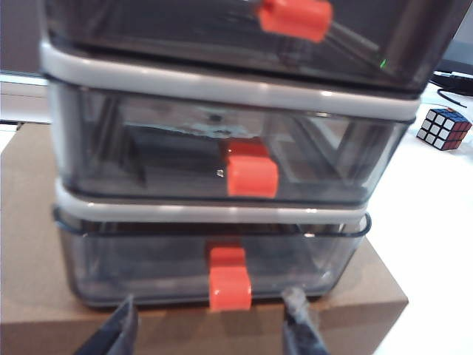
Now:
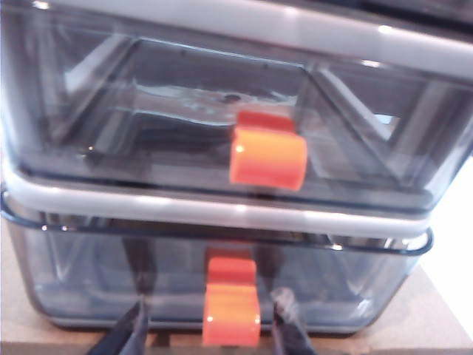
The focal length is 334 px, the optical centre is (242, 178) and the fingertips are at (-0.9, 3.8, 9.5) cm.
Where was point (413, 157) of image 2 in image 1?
[354, 166]
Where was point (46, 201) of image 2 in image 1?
[91, 214]
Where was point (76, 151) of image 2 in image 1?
[112, 176]
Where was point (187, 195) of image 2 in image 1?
[195, 203]
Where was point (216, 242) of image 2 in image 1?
[215, 236]
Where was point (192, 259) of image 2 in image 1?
[197, 250]
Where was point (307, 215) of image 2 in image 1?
[281, 211]
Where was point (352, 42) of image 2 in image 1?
[303, 102]
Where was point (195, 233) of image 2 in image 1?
[198, 231]
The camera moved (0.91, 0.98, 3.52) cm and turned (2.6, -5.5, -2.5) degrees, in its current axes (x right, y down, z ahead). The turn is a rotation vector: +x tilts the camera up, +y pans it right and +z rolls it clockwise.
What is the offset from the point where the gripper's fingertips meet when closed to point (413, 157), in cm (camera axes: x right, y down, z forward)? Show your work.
Same point in image 1: (354, 166)
Lens distortion: small
With the camera's turn undone = (354, 166) rotated by (-2.6, 5.5, 2.5) degrees = (391, 187)
Shift in y = 187 - 157 = 30 px
Pixels from centre = 187 - 178 = 9 px
Depth = (focal length × move down - pixels from centre × move ahead) / shift = (334 × 0.98 - 9 × 3.52) / 30 = (327.32 - 31.68) / 30 = 295.64 / 30 = 9.9 cm
Right of the camera = (x - centre x) × depth / focal length = (413 - 242) × 9.9 / 334 = 5.1 cm
Down from the camera = (y - centre y) × depth / focal length = (157 - 178) × 9.9 / 334 = -0.6 cm
Offset = (right, down, depth) - fingertips = (5.1, -0.6, 9.9) - (-0.9, 3.8, 9.5) = (6.0, -4.4, 0.4) cm
Would the fingertips close on that exact spot? no
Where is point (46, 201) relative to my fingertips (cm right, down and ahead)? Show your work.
Same point in image 1: (91, 214)
Lens distortion: small
With the camera's turn undone = (91, 214) rotated by (-2.6, 5.5, 2.5) degrees = (126, 222)
Shift in x = 126 - 46 = 80 px
Pixels from centre = 126 - 242 = -116 px
Depth = (focal length × move right - pixels from centre × move ahead) / shift = (334 × 0.91 - (-116) × 3.52) / 80 = (303.94 - (-408.32)) / 80 = 712.26 / 80 = 8.9 cm
Right of the camera = (x - centre x) × depth / focal length = (46 - 242) × 8.9 / 334 = -5.2 cm
Down from the camera = (y - centre y) × depth / focal length = (201 - 178) × 8.9 / 334 = 0.6 cm
Offset = (right, down, depth) - fingertips = (-5.2, 0.6, 8.9) - (-0.9, 3.8, 9.5) = (-4.3, -3.2, -0.6) cm
Would the fingertips close on that exact spot? no
